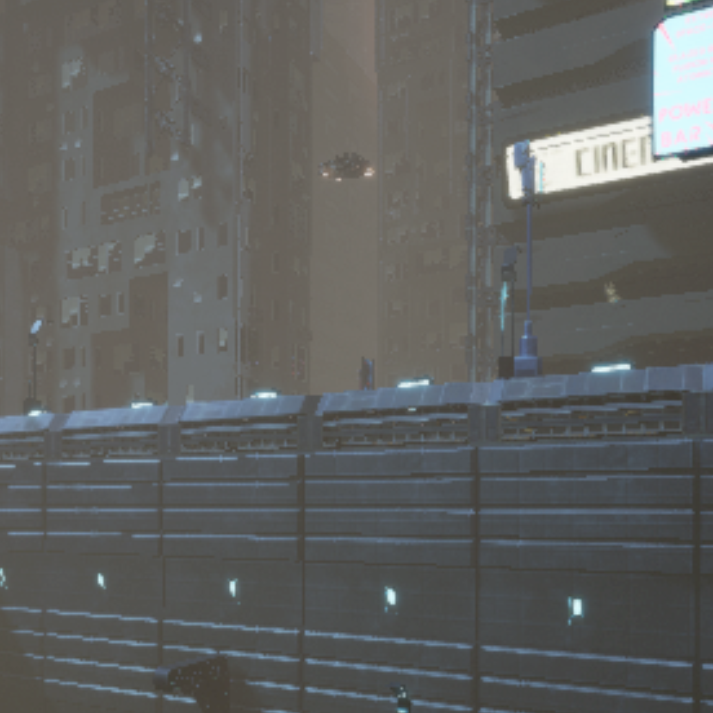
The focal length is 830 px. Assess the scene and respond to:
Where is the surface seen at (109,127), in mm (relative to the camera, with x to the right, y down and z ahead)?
(-15969, -14066, 55250)

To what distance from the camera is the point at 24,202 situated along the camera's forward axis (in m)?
55.5

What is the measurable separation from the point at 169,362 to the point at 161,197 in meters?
9.84

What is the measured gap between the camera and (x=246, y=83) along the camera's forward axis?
51.2 m

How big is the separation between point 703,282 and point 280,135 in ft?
94.8

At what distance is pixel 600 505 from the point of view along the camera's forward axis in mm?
23588

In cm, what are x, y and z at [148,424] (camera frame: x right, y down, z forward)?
(-802, 275, 3117)

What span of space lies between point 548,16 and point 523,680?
29.5 meters

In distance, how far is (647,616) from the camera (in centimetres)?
2266

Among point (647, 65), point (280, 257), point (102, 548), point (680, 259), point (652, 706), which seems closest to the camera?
point (652, 706)

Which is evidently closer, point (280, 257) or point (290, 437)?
point (290, 437)

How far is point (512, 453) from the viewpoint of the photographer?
24.8 m

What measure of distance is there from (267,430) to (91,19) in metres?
37.5

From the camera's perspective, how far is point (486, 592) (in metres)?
24.6

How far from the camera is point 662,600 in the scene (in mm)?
22592

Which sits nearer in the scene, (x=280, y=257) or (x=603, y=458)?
(x=603, y=458)

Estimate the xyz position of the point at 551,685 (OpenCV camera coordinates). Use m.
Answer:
(5.64, 9.60, 23.13)

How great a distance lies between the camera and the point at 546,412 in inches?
989

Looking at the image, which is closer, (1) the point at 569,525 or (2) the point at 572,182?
(1) the point at 569,525

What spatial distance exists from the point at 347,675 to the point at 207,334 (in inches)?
1029

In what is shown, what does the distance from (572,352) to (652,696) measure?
17.0 metres

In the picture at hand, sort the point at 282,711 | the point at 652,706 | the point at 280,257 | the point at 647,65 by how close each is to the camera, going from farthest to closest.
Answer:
the point at 280,257
the point at 647,65
the point at 282,711
the point at 652,706

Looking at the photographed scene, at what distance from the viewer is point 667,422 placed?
23945 millimetres
